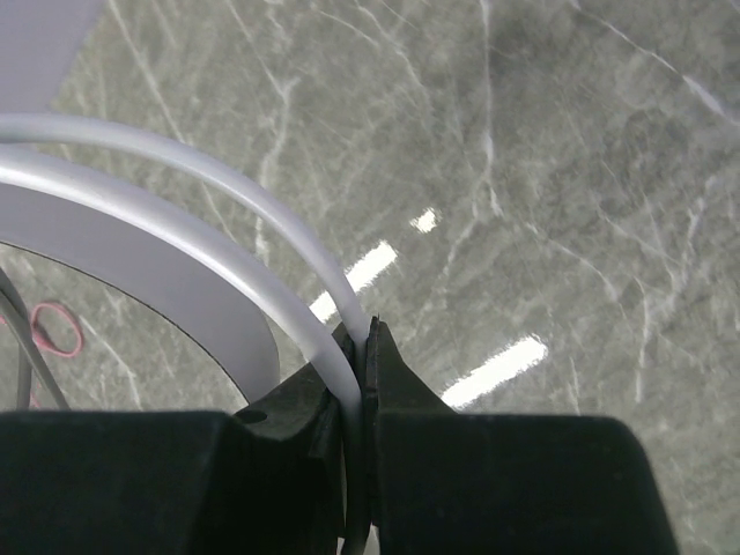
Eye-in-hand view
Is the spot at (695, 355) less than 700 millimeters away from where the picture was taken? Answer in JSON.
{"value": true}

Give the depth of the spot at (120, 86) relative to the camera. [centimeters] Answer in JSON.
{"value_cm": 44}

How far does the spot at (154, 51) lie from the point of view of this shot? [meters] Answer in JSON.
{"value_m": 0.42}

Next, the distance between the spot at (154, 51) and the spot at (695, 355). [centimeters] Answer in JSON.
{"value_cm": 52}

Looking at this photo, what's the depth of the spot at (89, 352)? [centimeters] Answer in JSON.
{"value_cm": 56}

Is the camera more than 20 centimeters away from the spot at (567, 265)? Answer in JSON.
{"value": true}

